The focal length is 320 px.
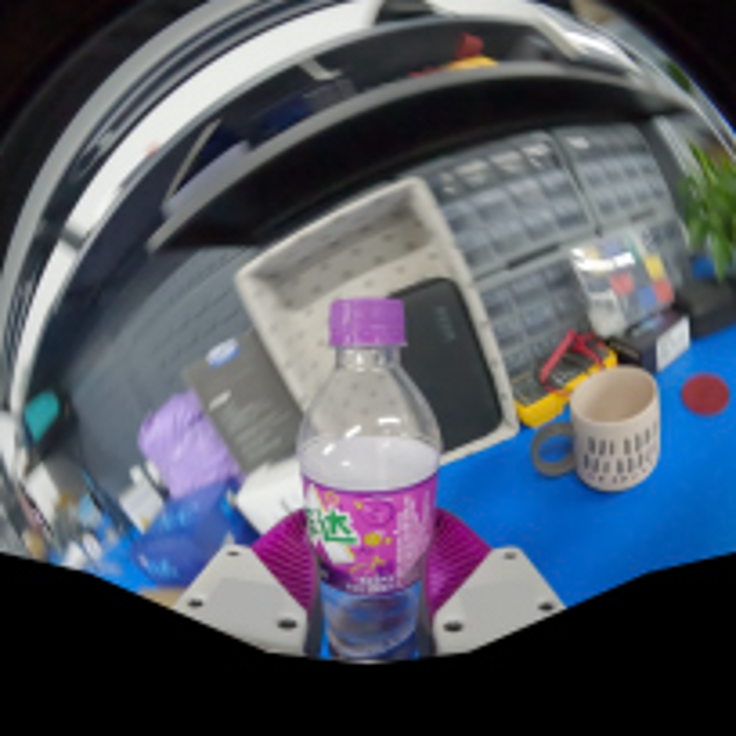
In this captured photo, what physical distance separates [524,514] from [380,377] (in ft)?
0.854

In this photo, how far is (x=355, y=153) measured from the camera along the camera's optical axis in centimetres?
38.1

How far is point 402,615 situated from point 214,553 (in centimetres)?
32.6

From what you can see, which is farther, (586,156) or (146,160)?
(146,160)

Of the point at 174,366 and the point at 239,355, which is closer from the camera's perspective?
the point at 239,355

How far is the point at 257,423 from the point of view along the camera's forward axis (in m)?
0.452

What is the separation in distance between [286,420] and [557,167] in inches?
23.03

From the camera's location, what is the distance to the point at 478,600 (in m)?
0.063

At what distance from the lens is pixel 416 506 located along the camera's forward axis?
0.322ft

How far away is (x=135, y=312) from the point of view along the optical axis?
0.674 meters

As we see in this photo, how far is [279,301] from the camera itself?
0.425 m

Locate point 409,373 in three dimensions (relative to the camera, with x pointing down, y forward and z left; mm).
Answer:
(6, 373, -49)

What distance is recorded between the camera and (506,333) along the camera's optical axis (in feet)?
1.446

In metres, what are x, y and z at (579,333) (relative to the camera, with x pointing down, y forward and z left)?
(-0.056, 0.409, -0.328)

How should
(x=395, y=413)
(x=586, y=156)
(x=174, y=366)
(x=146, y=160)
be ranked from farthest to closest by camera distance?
(x=174, y=366)
(x=146, y=160)
(x=586, y=156)
(x=395, y=413)

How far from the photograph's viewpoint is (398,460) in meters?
0.095

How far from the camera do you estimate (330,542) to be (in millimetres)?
100

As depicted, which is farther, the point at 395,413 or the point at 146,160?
the point at 146,160

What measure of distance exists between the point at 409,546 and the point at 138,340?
2.930 feet

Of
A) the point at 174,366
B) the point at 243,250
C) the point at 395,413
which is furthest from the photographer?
the point at 174,366

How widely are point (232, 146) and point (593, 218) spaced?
0.594 meters

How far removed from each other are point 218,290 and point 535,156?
672mm

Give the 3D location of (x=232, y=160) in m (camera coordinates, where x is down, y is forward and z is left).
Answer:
(-0.276, 0.320, 0.178)
